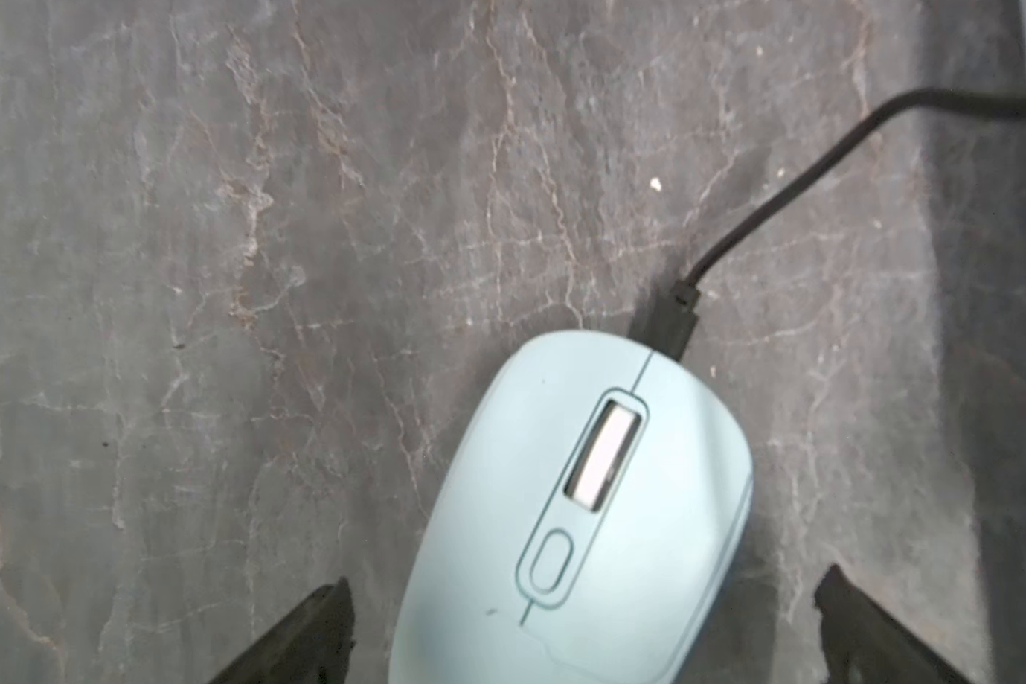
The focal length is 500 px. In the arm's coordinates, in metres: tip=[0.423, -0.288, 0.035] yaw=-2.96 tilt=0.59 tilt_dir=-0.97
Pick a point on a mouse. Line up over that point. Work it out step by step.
Mouse: pixel (572, 519)
Where the gripper would land: (584, 604)
Offset right in the picture ~ -0.001 m
Offset up in the picture ~ 0.016 m
Picture right, in the arm's axes = (cos(yaw), sin(yaw)) = (cos(-2.96), sin(-2.96)) = (-0.984, -0.181)
Picture up, in the arm's axes = (-sin(yaw), cos(yaw)) = (0.181, -0.984)
Move = offset right * picture right + offset up * picture up = -0.001 * (-0.984, -0.181) + 0.016 * (0.181, -0.984) = (0.004, -0.016) m
Goal = tip + move = (0.423, -0.288) + (0.004, -0.016) = (0.427, -0.304) m
Distance to move = sqrt(0.004**2 + (-0.016)**2) = 0.016 m
Lined up to begin with (within 0.02 m)? 0.016 < 0.02, so yes
